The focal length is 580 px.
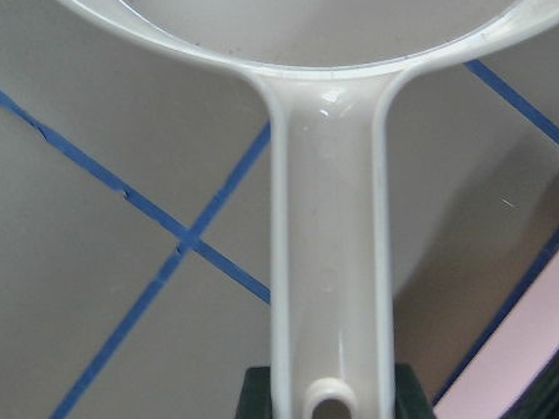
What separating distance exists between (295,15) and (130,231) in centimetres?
27.2

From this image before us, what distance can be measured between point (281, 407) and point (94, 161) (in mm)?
330

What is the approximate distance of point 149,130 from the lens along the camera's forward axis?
0.42m

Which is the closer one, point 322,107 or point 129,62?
point 322,107

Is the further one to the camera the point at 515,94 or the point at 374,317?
the point at 515,94

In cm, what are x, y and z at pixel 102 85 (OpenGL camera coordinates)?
(-12.7, 8.9, -41.5)

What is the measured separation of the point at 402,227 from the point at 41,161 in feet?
0.89

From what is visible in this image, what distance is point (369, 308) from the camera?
139mm

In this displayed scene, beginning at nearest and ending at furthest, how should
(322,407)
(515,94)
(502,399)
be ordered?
(322,407), (502,399), (515,94)

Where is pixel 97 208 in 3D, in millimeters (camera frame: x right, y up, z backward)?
(-133, 1, -427)

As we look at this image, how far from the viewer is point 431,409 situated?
13.3cm

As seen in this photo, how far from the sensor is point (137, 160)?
42.4 cm

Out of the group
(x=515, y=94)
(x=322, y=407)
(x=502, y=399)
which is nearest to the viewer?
(x=322, y=407)

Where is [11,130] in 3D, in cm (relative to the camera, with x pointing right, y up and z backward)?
(-19.2, 5.7, -41.6)

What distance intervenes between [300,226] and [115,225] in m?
0.31

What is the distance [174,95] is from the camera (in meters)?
0.42

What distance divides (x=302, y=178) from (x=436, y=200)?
317 mm

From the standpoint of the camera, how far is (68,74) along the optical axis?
413 millimetres

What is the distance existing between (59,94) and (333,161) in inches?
12.90

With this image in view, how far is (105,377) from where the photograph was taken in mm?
443

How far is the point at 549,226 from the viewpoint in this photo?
1.471ft

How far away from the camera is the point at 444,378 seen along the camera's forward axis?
46.0 centimetres

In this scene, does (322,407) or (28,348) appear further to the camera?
(28,348)
